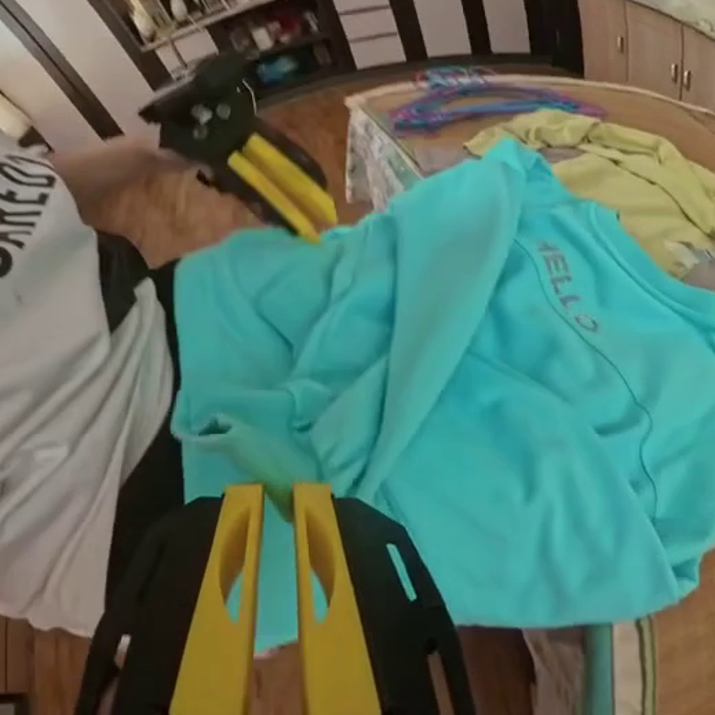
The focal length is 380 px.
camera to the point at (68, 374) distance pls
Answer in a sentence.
From the viewpoint of this photo, the point at (68, 374) is 25.3 cm away.
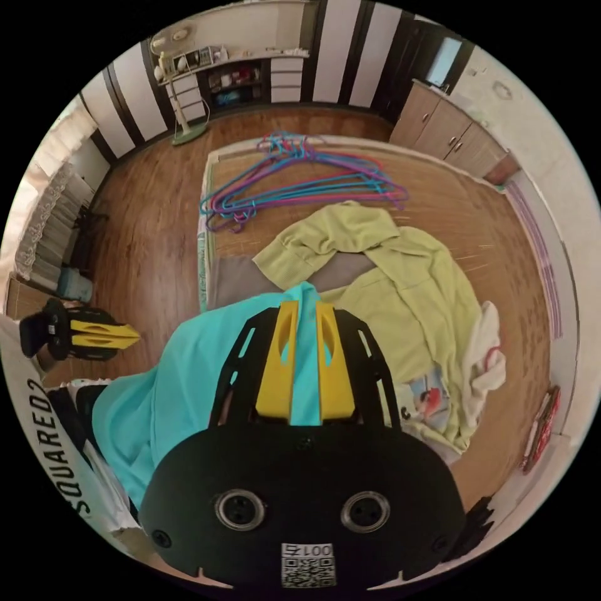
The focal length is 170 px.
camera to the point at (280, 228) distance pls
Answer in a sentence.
From the viewpoint of this photo, the point at (280, 228) is 35.4 cm away.
